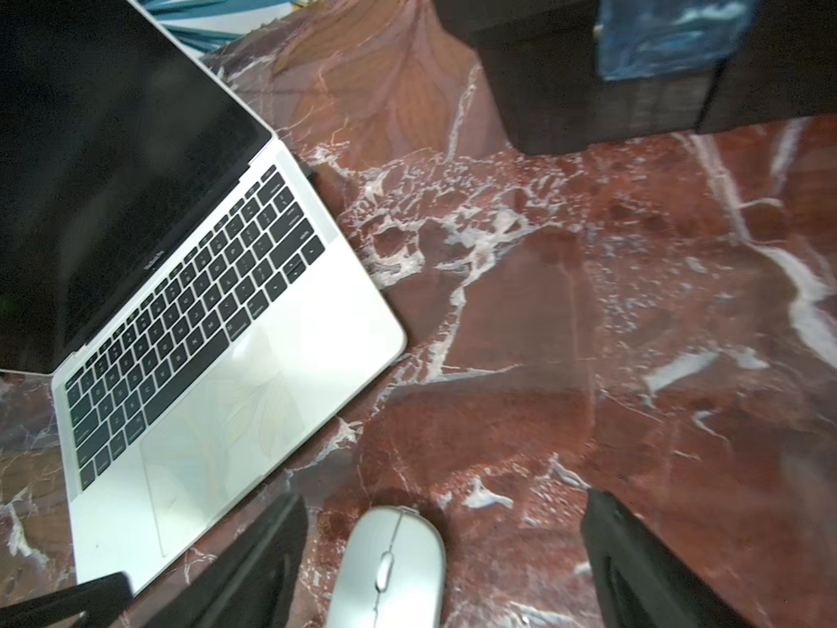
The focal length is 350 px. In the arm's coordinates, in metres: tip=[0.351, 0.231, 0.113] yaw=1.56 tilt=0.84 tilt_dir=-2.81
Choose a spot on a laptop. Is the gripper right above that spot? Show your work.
Laptop: pixel (157, 273)
Going straight down, the gripper lands at: (512, 472)
Offset right in the image: about -0.303 m
Offset up in the image: about 0.140 m
Image right, in the arm's axes = (cos(yaw), sin(yaw)) = (cos(1.56), sin(1.56)) = (0.011, 1.000)
Image up, in the arm's axes = (-sin(yaw), cos(yaw)) = (-1.000, 0.011)
Move = offset right * image right + offset up * image up = -0.303 * (0.011, 1.000) + 0.140 * (-1.000, 0.011) = (-0.143, -0.301) m
New position = tip + move = (0.351, 0.231) + (-0.143, -0.301) = (0.208, -0.070) m
Length of the move = sqrt((-0.143)^2 + (-0.301)^2) = 0.333 m
Lined up (within 0.02 m)? 0.333 >= 0.02, so no
